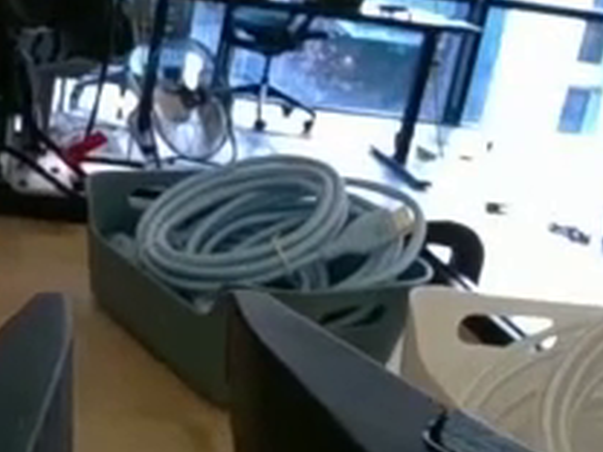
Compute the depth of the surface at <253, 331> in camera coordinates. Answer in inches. 4.0 in from the camera.
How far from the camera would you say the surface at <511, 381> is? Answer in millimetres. Maybe 527 mm.
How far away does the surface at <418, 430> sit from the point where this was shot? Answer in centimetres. It's about 7.9 cm away.
